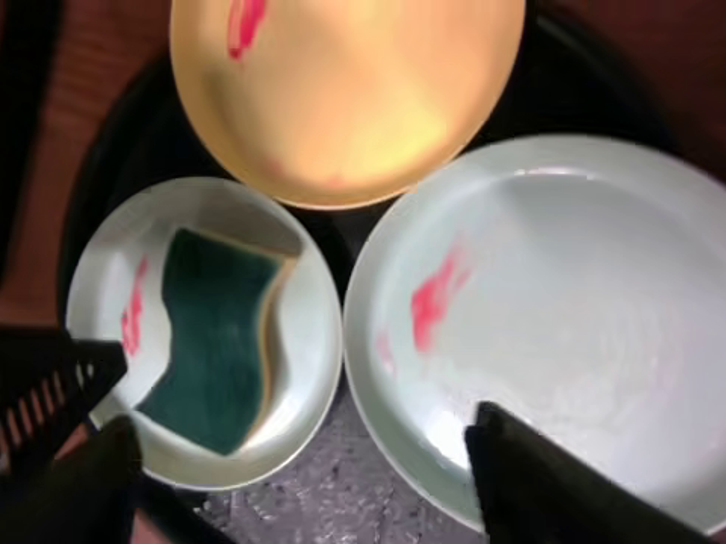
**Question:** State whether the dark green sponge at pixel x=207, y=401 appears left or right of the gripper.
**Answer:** left

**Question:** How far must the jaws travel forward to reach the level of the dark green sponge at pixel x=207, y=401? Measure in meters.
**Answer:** 0.145 m

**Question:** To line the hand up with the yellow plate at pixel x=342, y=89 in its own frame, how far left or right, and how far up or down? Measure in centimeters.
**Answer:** right 2.6 cm; up 5.0 cm

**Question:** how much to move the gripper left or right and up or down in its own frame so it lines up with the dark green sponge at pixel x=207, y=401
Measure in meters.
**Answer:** left 0.047 m; down 0.108 m

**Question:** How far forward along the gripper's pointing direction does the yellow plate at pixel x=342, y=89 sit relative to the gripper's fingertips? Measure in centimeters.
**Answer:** 21.4 cm

